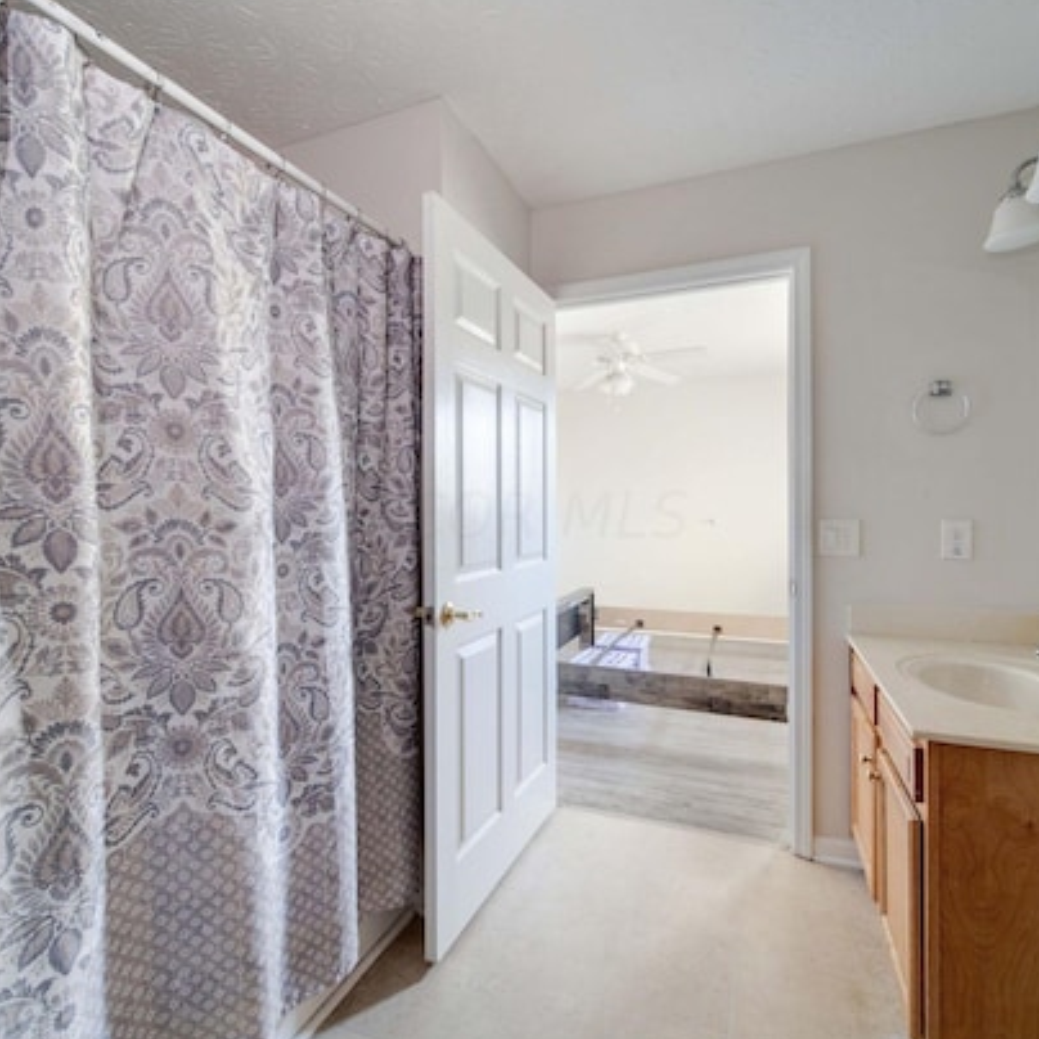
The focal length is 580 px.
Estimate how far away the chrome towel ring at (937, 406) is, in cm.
183.7
